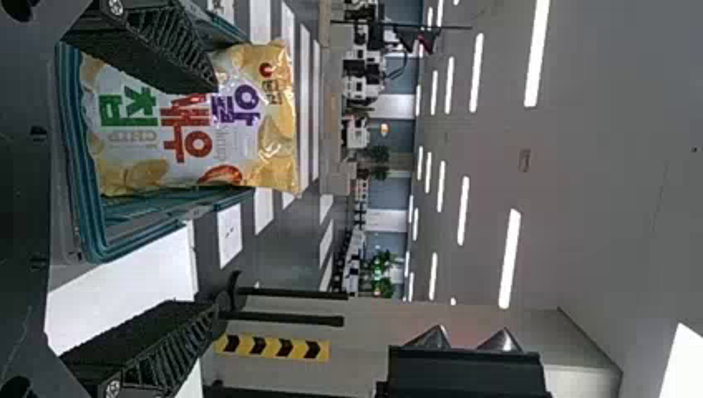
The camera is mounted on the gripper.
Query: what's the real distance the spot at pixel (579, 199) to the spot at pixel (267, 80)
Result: Just about 122.8in.
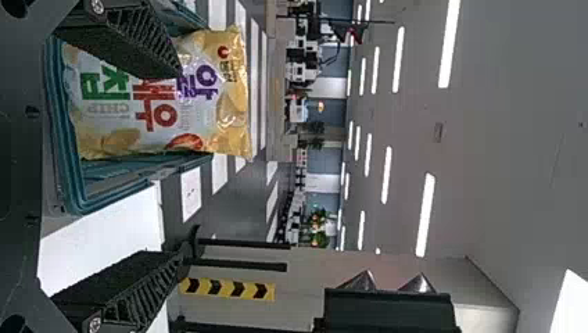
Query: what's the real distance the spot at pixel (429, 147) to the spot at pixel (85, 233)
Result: Just about 173.9in.
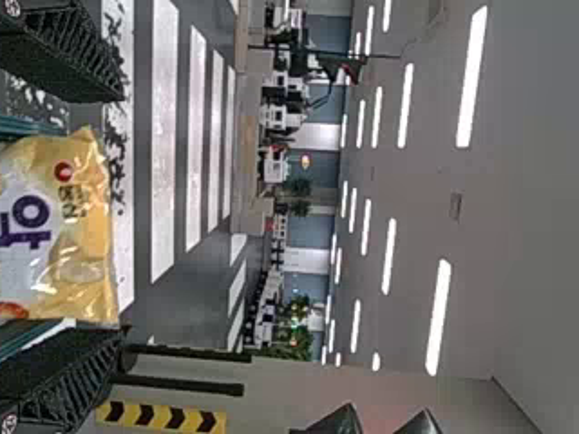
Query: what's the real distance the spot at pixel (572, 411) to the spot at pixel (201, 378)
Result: Just about 87.8in.
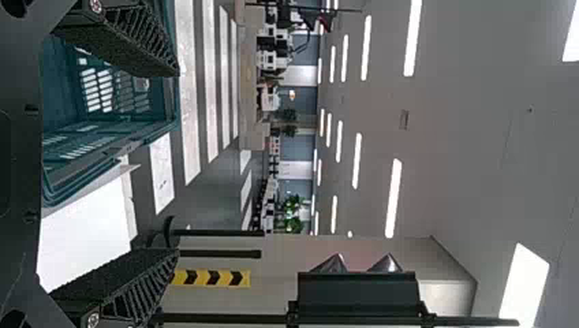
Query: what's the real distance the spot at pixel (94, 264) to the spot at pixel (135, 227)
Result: Just about 71.7in.
